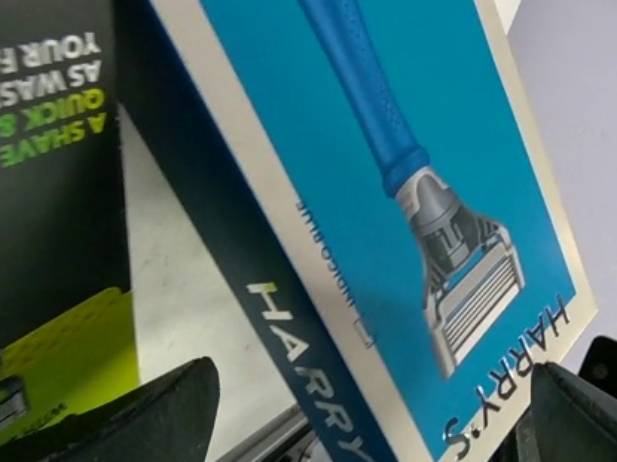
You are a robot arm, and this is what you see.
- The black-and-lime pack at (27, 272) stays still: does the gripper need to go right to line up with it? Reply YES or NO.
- NO.
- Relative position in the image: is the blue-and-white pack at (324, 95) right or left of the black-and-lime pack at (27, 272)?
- Right.
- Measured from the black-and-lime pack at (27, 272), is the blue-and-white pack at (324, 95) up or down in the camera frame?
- Up.
